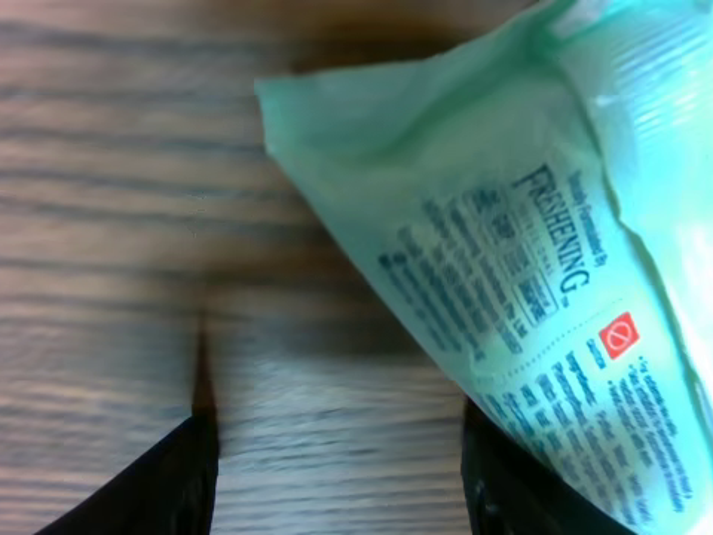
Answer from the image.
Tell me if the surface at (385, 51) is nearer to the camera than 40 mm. no
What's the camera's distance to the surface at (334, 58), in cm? 6.9 cm
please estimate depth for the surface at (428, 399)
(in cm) 9.5 cm
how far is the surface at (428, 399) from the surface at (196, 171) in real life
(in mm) 60 mm
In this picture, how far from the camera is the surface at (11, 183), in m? 0.074 m
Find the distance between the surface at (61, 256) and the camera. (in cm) 7.9 cm
